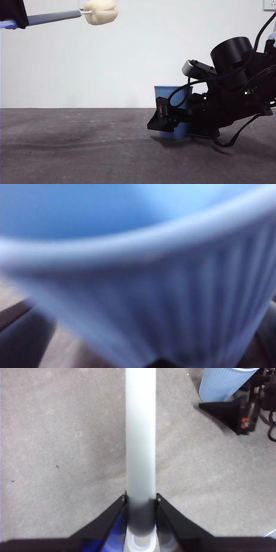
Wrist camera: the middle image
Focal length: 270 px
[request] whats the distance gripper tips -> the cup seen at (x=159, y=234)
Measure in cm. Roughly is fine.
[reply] 9
